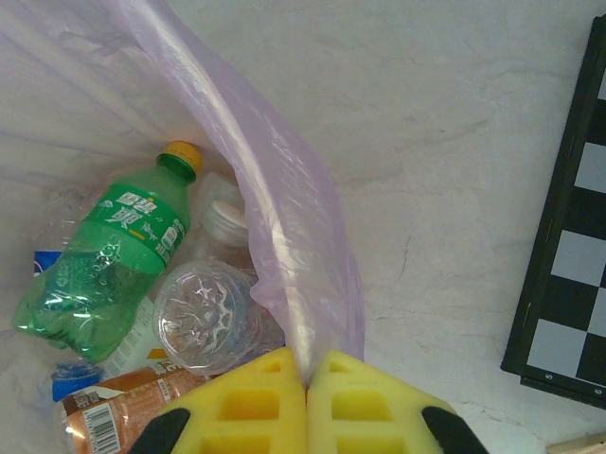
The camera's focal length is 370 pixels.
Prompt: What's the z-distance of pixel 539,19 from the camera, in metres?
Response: 0.368 metres

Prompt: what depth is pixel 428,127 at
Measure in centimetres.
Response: 37.5 centimetres

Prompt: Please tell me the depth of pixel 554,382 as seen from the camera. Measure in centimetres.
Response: 31.5 centimetres

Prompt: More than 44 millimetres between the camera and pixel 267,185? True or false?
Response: true

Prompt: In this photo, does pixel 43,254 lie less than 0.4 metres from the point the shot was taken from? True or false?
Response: true

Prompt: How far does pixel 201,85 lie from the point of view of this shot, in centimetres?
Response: 8.4 centimetres

